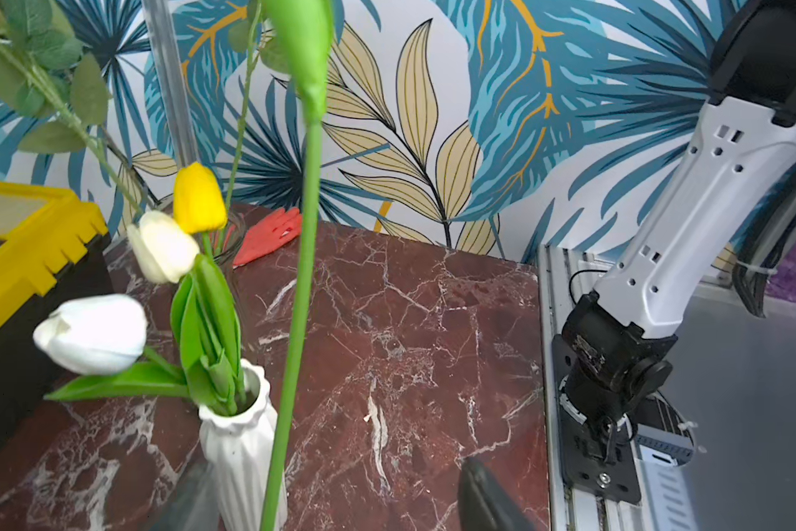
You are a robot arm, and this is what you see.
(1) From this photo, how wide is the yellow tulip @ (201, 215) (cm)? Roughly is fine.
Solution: 3
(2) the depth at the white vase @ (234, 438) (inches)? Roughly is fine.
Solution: 12
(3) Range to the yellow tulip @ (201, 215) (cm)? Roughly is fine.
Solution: 27
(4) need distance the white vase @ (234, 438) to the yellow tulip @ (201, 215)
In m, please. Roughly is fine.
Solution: 0.15
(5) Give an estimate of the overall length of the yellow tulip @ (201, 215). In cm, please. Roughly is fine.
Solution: 4
